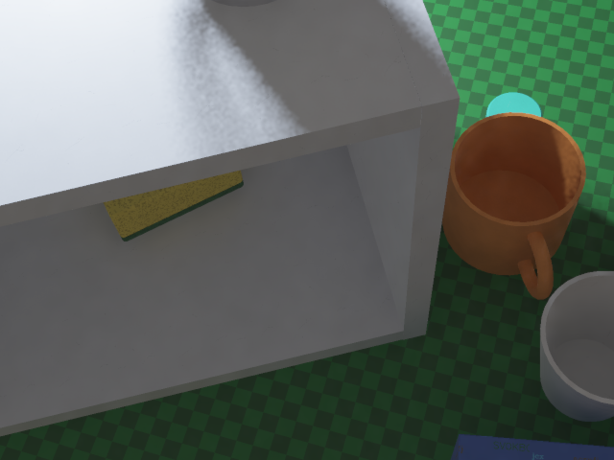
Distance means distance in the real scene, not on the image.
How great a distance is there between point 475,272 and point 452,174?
0.089 meters

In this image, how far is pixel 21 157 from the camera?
401 millimetres

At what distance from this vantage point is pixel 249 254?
67.7 cm

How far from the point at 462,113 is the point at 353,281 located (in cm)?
17.9

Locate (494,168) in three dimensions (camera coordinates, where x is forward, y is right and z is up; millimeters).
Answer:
(707, 144, 48)

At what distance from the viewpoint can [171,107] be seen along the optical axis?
408 mm

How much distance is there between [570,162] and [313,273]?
0.197m

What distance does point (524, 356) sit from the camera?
2.117 feet

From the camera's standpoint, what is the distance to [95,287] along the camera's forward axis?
0.672 metres

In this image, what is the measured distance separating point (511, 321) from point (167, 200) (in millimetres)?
263

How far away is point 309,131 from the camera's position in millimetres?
397

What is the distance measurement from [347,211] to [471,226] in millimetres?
100

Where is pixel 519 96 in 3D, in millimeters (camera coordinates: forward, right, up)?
(704, 162, 102)

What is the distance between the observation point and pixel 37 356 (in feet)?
2.134

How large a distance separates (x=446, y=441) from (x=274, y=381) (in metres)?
0.125

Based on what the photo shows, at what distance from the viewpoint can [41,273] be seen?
680 mm

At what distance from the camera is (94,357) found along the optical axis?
64.7 centimetres

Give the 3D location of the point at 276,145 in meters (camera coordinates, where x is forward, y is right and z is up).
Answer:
(0.400, -0.013, 0.037)
